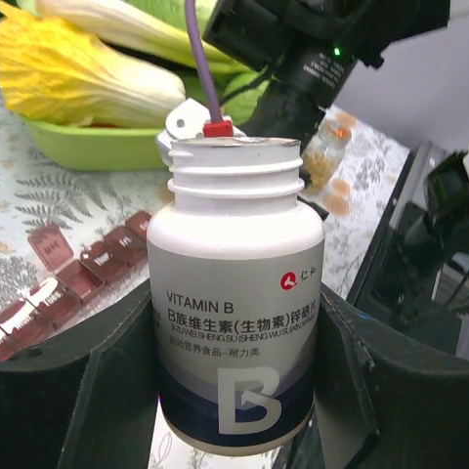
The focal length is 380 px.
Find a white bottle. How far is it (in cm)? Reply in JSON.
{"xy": [235, 248], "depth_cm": 8.7}
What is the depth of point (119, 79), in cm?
39.0
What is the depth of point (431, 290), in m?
0.482
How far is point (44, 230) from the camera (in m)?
0.333
